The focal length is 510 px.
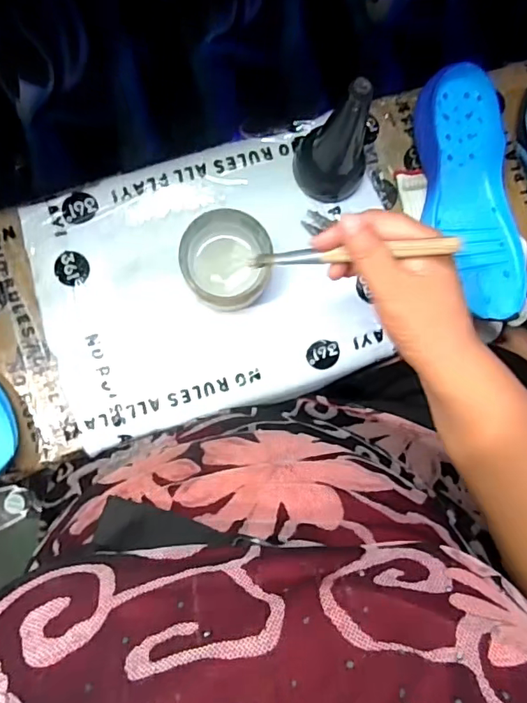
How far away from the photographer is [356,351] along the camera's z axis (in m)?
0.502

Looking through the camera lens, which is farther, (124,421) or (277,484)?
(124,421)

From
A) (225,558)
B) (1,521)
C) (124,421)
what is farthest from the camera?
(1,521)

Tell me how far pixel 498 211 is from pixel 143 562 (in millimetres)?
455

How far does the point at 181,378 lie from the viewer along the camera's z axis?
489 millimetres

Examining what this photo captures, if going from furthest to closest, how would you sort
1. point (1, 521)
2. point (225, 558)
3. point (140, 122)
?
1. point (1, 521)
2. point (140, 122)
3. point (225, 558)

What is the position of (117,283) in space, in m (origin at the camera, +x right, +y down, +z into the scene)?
(-0.141, -0.065, 0.499)

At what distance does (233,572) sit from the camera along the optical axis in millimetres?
236

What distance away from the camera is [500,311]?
480mm

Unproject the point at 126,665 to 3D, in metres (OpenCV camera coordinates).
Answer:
(-0.052, 0.119, 0.190)

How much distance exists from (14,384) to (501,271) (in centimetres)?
48.2

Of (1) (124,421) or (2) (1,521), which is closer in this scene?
(1) (124,421)

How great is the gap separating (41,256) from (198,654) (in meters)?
0.407

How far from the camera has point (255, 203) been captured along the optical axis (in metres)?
0.504

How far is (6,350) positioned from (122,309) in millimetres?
115

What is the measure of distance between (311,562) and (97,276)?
356 millimetres

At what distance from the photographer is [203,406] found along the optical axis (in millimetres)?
488

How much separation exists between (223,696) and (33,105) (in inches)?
21.26

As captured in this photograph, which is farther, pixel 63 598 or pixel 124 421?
pixel 124 421

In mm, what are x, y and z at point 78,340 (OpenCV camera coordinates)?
(-175, -10, 489)

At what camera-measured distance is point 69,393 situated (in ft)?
1.606

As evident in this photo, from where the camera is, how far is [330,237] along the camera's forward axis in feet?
1.101

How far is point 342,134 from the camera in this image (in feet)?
1.383
